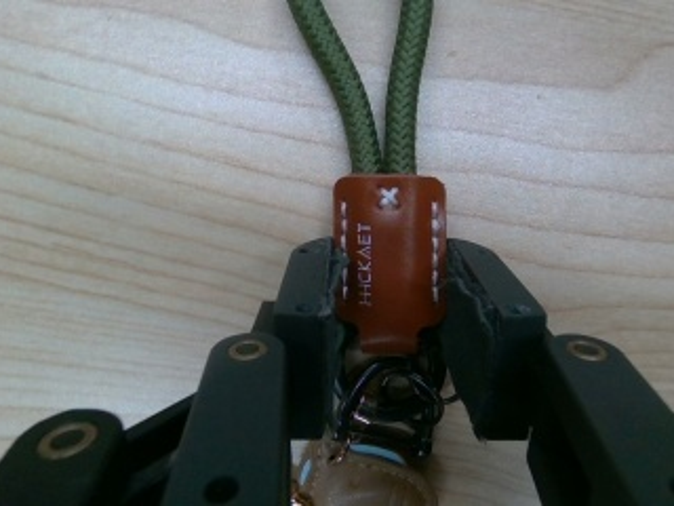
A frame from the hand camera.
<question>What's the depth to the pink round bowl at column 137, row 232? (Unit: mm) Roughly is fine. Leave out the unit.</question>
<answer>Not in view</answer>
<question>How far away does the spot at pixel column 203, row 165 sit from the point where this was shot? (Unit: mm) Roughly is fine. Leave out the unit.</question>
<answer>110</answer>
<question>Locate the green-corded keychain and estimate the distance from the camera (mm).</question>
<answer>column 405, row 85, 99 millimeters</answer>
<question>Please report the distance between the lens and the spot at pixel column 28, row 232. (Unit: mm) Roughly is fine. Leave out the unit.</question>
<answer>112</answer>
